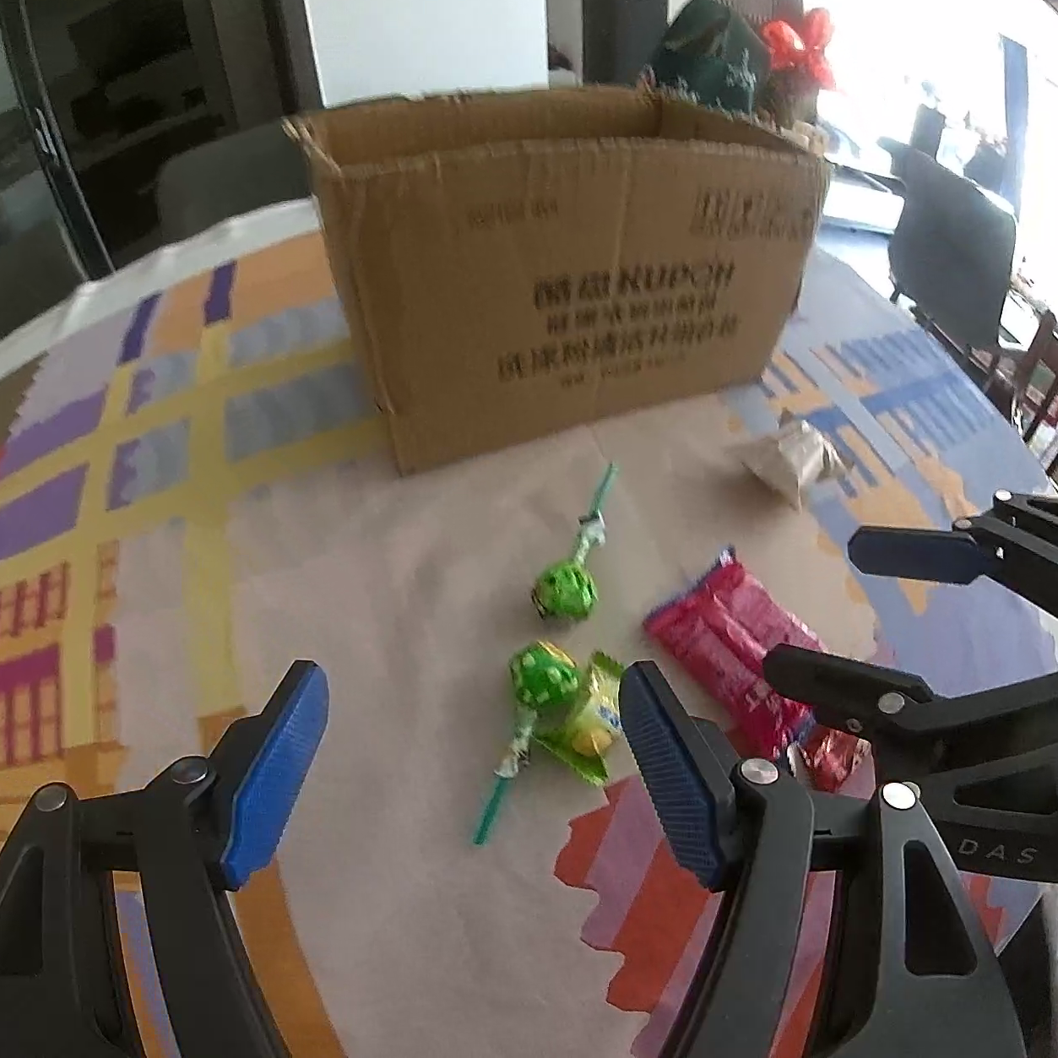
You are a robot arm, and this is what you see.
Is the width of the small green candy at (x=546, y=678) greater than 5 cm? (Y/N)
N
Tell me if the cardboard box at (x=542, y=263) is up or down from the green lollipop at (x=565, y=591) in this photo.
Up
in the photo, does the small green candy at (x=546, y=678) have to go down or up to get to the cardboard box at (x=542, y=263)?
Up
